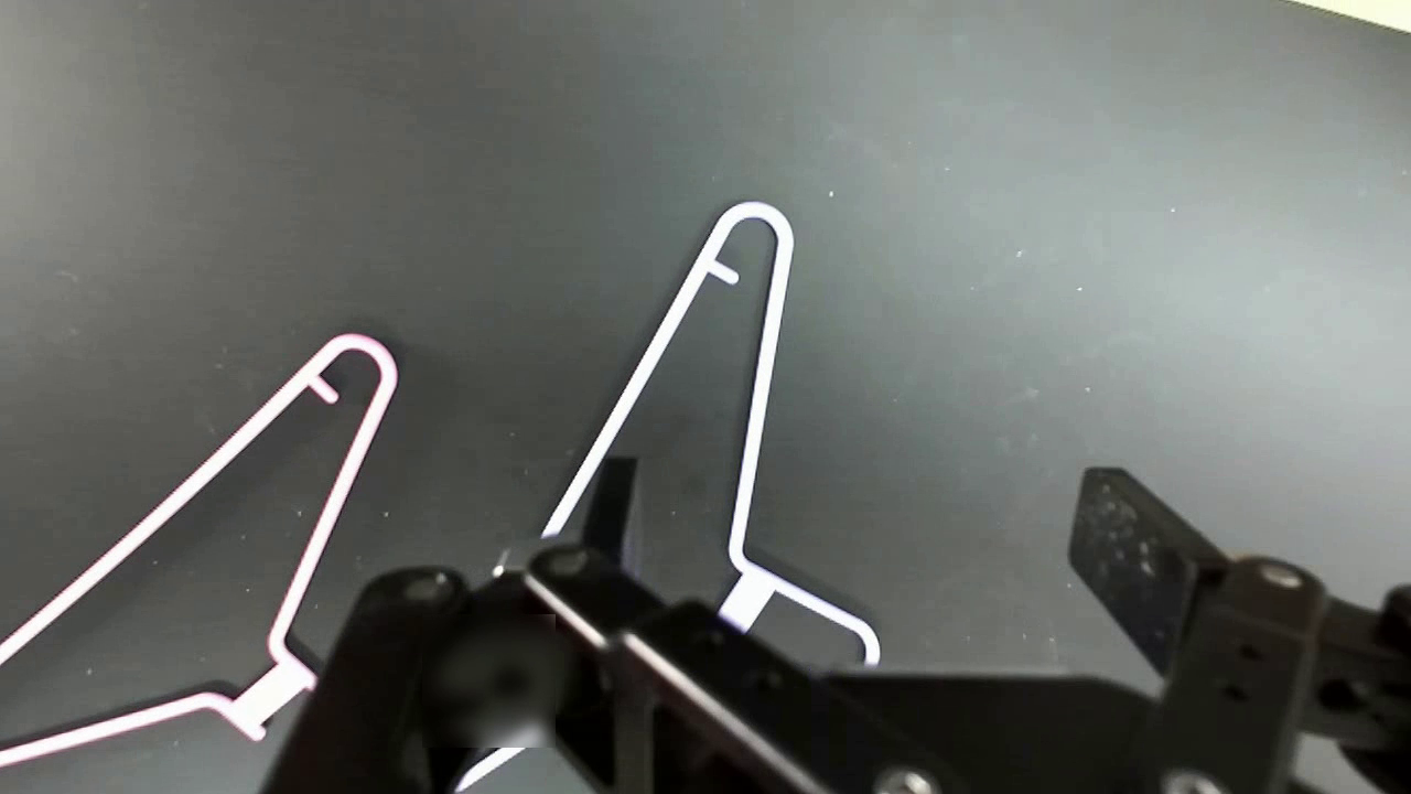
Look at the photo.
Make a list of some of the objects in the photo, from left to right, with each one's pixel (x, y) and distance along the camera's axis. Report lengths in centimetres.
1. pink plastic hanger: [289, 676]; 45.3 cm
2. white plastic hanger: [756, 585]; 44.9 cm

